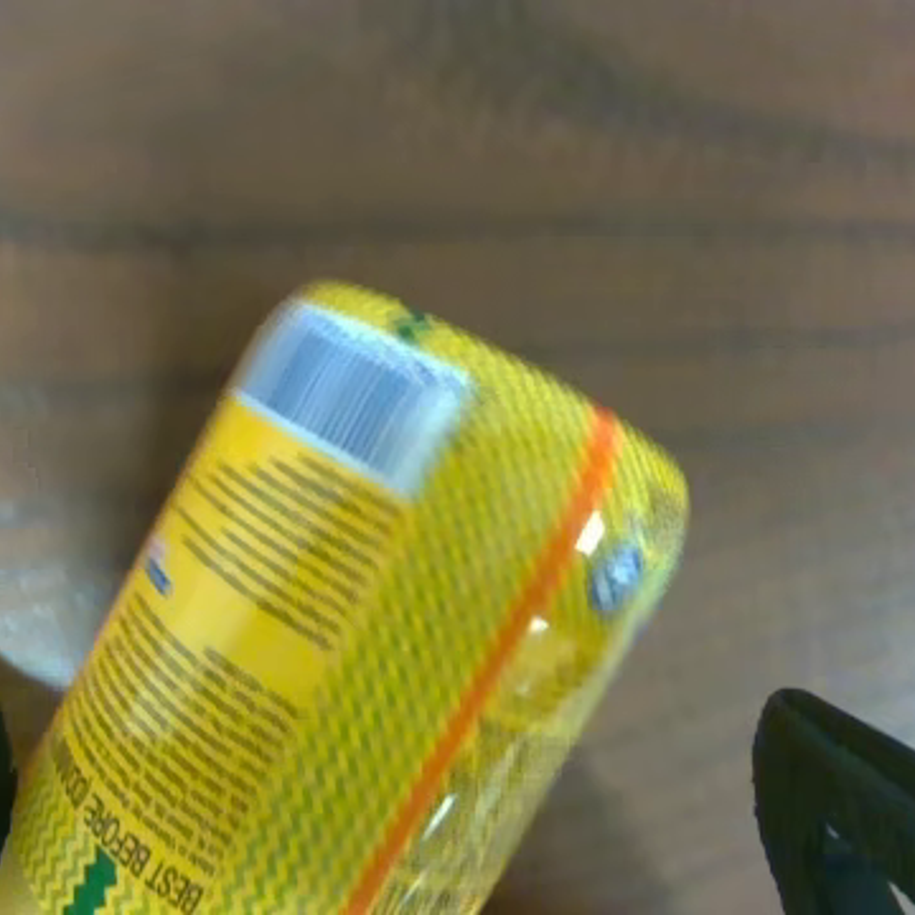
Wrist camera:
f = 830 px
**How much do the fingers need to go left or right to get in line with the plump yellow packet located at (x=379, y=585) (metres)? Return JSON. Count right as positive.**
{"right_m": 0.001}

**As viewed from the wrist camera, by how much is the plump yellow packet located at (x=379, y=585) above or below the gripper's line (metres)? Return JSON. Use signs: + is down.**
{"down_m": -0.027}

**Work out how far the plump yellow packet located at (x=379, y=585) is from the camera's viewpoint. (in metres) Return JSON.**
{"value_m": 0.078}

